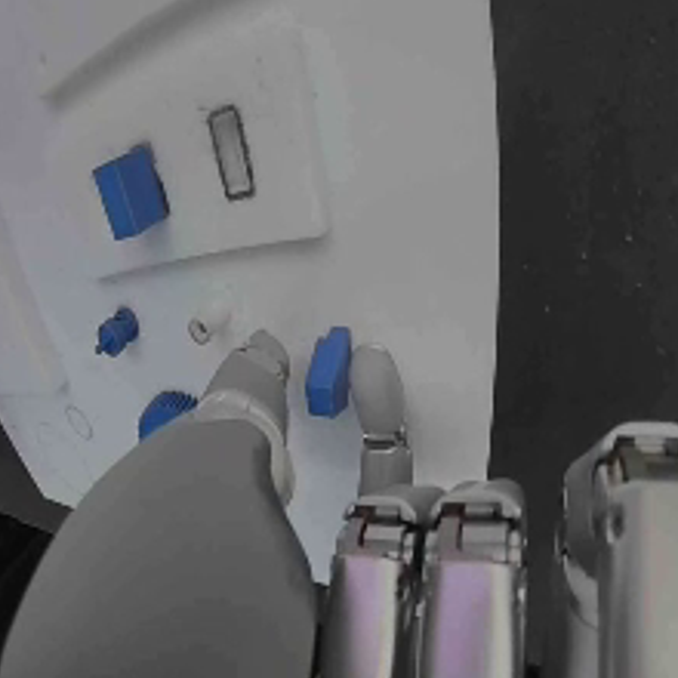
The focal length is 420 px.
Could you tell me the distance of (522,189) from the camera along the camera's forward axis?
0.377 ft

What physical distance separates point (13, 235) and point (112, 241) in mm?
83

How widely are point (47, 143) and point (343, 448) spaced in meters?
0.167

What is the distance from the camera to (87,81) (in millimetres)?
135

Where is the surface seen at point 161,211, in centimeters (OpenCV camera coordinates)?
(-6.0, -3.7, 13.8)

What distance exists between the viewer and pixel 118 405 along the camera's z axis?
0.692 feet

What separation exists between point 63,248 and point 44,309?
4.3cm

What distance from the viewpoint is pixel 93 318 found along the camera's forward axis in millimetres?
187

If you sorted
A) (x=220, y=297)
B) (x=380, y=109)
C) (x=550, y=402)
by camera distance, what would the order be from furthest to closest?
(x=220, y=297) > (x=550, y=402) > (x=380, y=109)

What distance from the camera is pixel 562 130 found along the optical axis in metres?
0.105

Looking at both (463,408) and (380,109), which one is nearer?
(380,109)

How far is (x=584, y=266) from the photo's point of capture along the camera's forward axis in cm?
11.7

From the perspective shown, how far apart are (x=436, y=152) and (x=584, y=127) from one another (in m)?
0.042

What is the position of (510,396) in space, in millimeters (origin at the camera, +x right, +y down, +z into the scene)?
(60, 14, 142)

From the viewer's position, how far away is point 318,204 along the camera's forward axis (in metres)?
0.125

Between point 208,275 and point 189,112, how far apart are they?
51 millimetres

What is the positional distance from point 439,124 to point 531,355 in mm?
66

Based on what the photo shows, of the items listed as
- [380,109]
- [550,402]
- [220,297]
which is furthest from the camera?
[220,297]

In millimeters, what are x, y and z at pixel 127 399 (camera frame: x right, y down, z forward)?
(-112, 23, 205)

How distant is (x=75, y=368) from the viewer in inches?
8.26

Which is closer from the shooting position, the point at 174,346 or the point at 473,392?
the point at 473,392

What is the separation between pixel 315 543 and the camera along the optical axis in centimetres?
20.7
